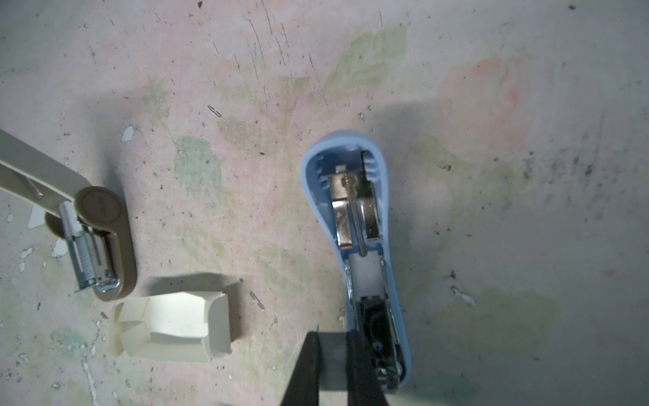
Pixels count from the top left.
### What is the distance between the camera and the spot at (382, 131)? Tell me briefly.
Approximately 120 millimetres.

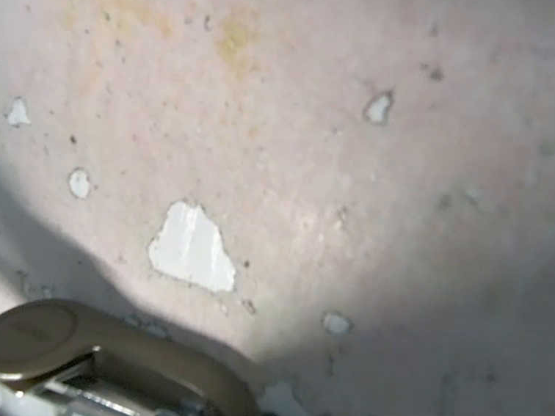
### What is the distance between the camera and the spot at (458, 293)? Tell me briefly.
Approximately 76 millimetres.

